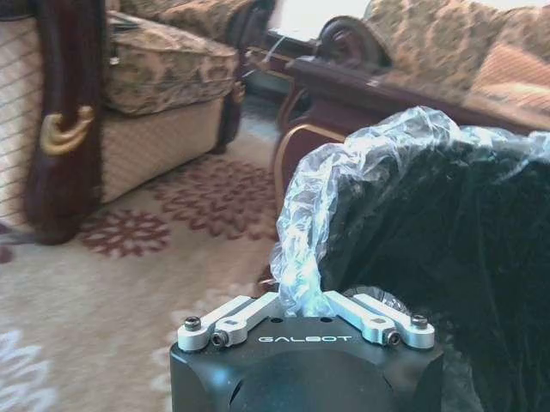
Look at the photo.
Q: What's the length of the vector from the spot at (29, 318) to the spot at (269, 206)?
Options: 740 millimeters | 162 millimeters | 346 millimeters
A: 740 millimeters
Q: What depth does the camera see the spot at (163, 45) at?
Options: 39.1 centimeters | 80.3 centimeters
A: 80.3 centimeters
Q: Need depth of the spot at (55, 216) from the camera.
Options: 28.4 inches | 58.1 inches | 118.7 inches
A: 28.4 inches
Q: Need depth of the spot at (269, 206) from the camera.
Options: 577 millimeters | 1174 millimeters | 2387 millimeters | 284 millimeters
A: 1174 millimeters
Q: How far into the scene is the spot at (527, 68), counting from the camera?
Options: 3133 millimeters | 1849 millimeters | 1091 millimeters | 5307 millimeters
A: 1849 millimeters
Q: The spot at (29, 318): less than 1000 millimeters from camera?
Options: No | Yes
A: Yes
